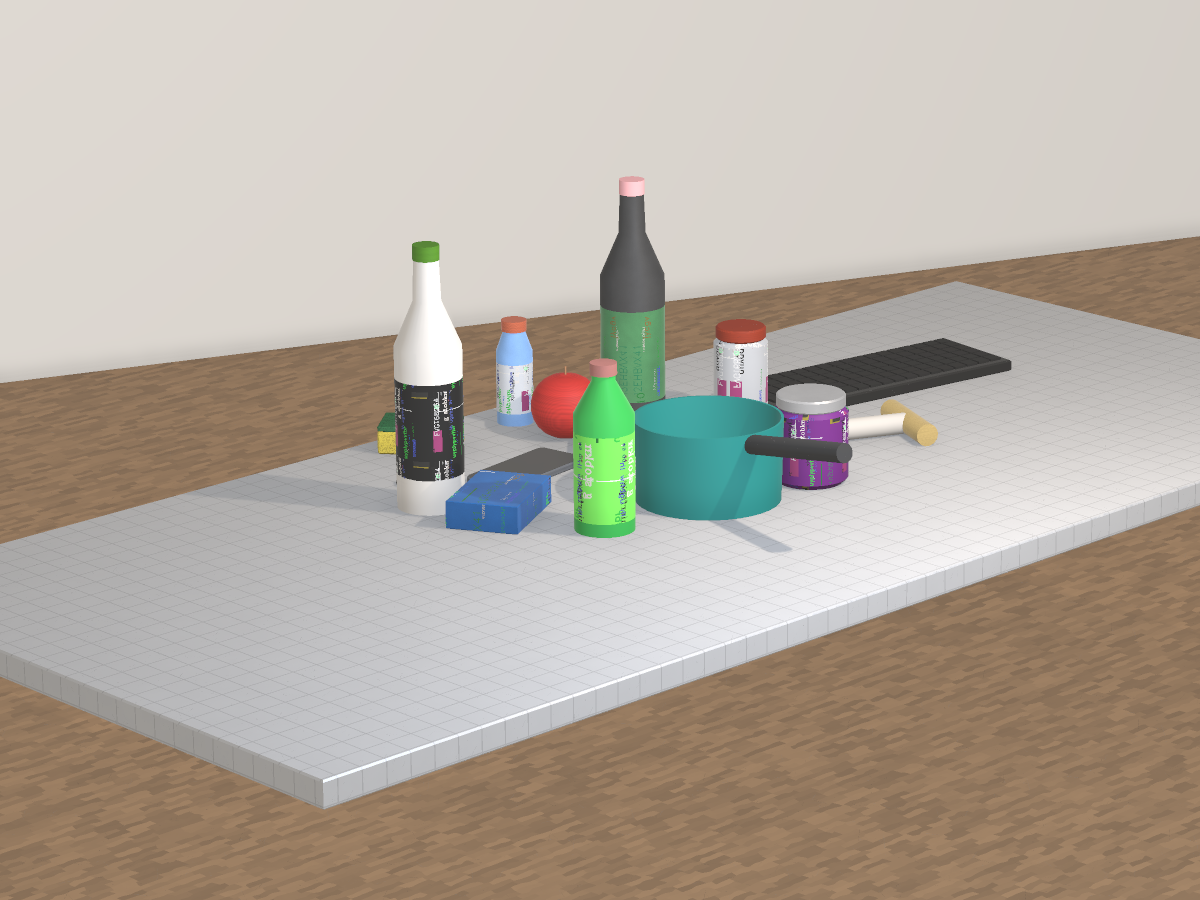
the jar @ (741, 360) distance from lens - 16.2 feet.
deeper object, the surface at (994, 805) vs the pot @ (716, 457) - The surface at (994, 805).
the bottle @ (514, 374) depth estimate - 16.3 feet.
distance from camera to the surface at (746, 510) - 15.3 feet.
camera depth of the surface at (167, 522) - 15.3 feet.
